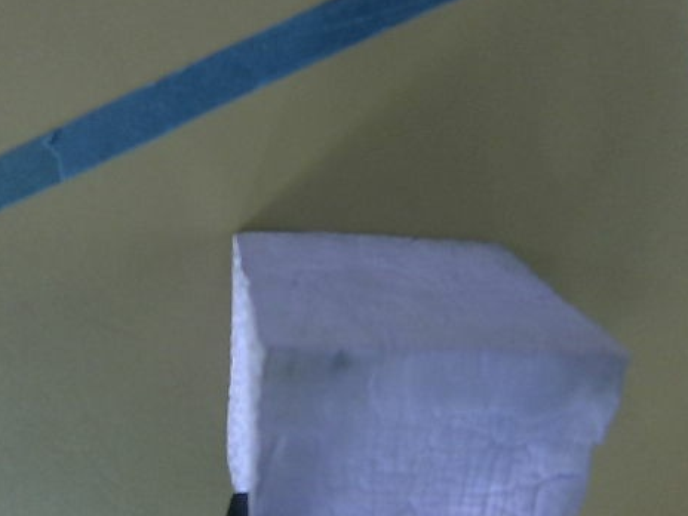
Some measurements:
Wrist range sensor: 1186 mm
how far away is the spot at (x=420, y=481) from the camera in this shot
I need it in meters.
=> 0.111 m.
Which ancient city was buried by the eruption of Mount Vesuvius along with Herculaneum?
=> Pompeii
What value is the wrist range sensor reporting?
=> The wrist range sensor reads 1186 mm.
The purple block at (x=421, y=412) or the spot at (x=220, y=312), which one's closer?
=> The purple block at (x=421, y=412).
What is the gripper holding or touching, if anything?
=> No gripper can be clearly made out, so I can't tell whether it is holding or touching anything.
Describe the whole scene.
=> A pale block with a slightly rough, creased surface is close to the camera, running off the bottom of the view. Behind it is a plain tan or olive surface with a soft shadow beside the block. A strip of blue tape crosses the upper left at a slant.
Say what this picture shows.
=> It shows a close view of a pale, whitish-lavender block over a tan surface with a strip of blue tape on it.
